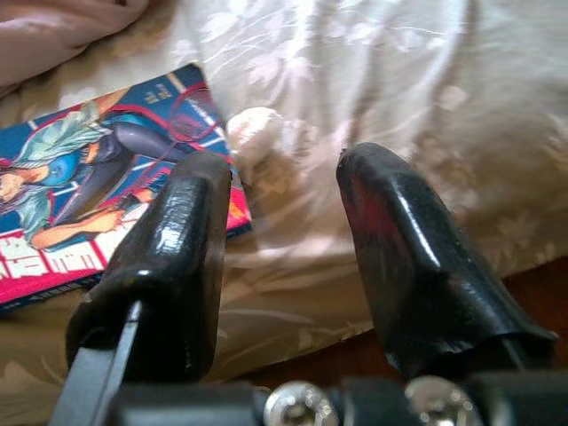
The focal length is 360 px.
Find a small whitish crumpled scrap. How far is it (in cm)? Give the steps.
Location: (253, 125)
Edges: (227, 125), (269, 152)
Span in pixels = sqrt((269 - 227)^2 + (152 - 125)^2) = 50 px
Physical span: about 3.6 cm
Distance from the camera = focal length * physical span / span in pixels = 360 * 3.6 / 50 = 25.9 cm
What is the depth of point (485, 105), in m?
0.273
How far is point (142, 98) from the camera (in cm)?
28.2
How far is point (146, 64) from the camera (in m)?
0.323
